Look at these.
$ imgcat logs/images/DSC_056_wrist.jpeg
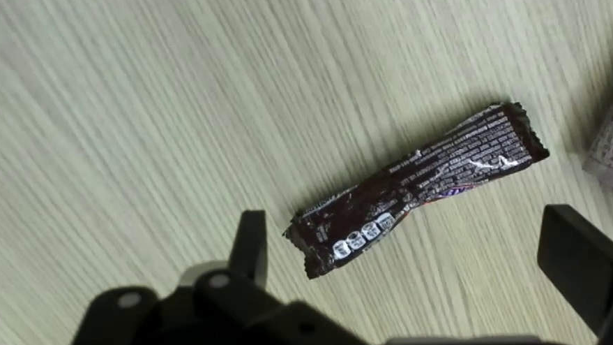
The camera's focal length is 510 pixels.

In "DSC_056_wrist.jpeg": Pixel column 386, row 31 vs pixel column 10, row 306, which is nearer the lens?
pixel column 386, row 31

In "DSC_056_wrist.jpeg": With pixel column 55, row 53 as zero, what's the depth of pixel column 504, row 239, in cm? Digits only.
4.7

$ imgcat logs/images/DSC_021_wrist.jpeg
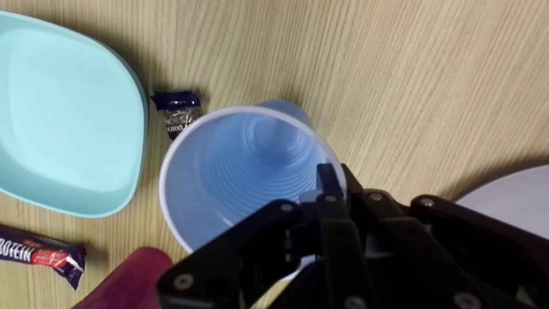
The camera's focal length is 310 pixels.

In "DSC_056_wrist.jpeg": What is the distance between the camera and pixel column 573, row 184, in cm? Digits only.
26.6

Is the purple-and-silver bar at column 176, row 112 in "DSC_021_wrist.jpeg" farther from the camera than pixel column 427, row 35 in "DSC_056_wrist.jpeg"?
Yes.

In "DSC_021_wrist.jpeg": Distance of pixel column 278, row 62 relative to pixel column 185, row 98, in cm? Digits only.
8.9

